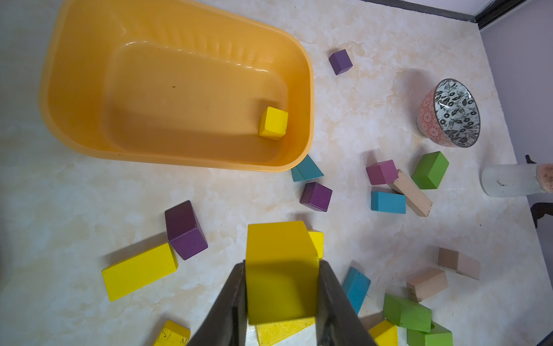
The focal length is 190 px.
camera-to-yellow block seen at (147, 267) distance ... 19.9 cm.
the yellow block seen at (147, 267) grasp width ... 3.0 cm.
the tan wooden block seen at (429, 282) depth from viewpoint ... 31.5 cm.
